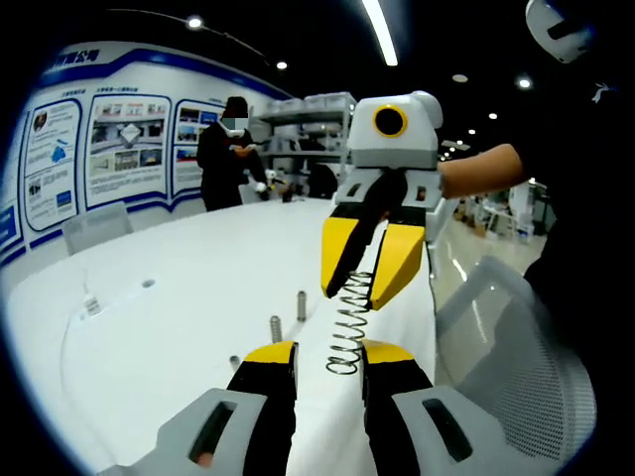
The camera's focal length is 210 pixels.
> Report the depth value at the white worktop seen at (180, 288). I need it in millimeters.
381 millimeters
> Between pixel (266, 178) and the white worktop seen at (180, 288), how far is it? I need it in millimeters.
1355 millimeters
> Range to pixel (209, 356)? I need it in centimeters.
24 centimeters
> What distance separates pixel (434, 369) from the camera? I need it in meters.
0.24 meters
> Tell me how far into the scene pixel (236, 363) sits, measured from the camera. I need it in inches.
7 inches
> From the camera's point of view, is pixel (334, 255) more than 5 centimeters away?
yes
